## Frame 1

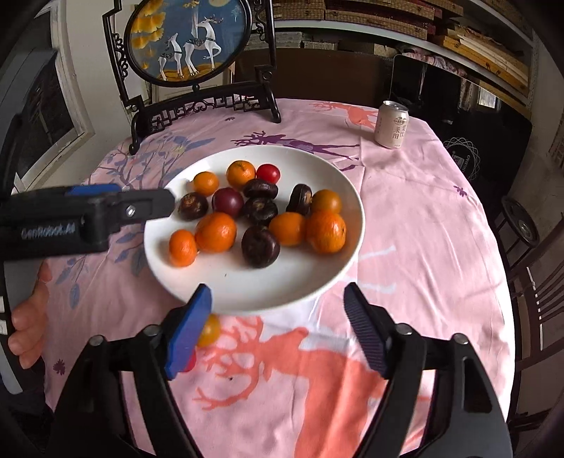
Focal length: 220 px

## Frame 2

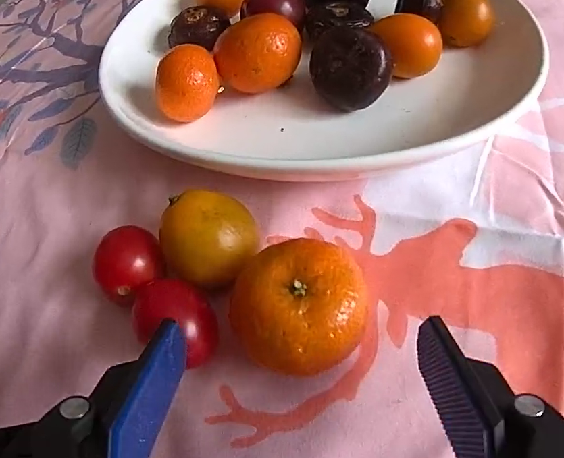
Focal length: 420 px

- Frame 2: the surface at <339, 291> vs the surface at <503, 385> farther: The surface at <339, 291>.
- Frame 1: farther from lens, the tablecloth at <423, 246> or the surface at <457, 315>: The tablecloth at <423, 246>.
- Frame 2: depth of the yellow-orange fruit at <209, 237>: 0.140 m.
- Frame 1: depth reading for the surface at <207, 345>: 0.173 m.
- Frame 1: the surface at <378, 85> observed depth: 0.814 m.
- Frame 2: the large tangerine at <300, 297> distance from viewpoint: 0.120 m.
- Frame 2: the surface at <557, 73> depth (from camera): 0.200 m.
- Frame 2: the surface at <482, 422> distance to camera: 0.069 m.
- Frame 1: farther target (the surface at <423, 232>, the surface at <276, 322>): The surface at <423, 232>.
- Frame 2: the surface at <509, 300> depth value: 0.137 m.
